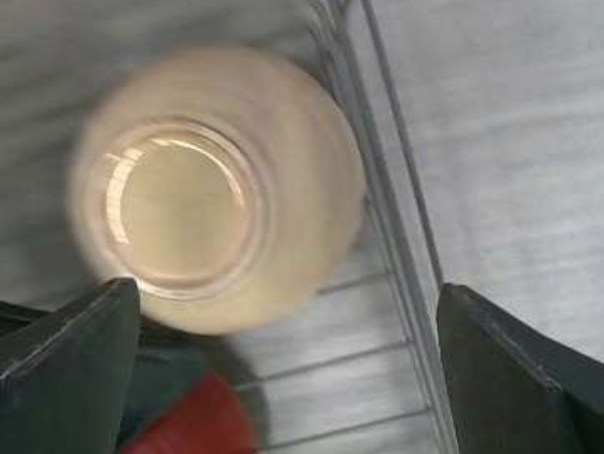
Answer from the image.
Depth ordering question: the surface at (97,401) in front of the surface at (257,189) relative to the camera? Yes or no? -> yes
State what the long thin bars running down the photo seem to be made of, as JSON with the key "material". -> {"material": "metal"}
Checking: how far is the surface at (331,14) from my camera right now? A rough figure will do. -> around 276 millimetres
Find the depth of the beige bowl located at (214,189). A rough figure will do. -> around 207 millimetres
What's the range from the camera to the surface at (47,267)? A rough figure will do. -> around 308 millimetres
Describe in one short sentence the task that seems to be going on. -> The gripper seems to be handling dishes at a wire rack.
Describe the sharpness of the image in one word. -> Blurry
